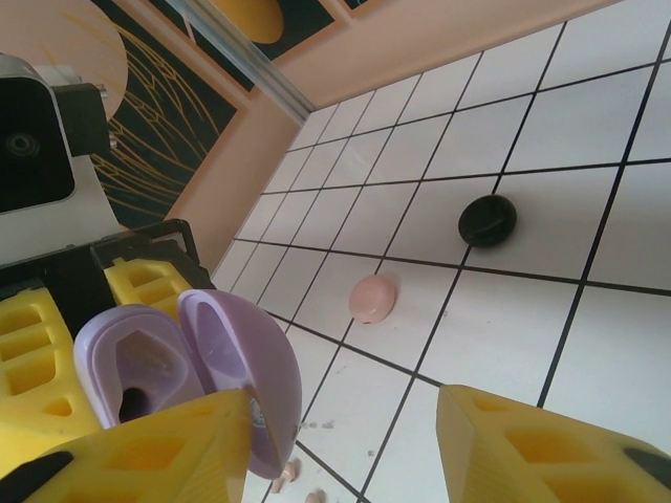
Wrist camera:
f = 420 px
> Does the black case at pixel (488, 221) measure narrower than 0.06m? (yes/no)
yes
> In the photo, is the black case at pixel (488, 221) further right or further left than the smooth pink case at pixel (372, 299)?
right
> With respect to the black case at pixel (488, 221), does the smooth pink case at pixel (372, 299) appear down or up in the frame?
down
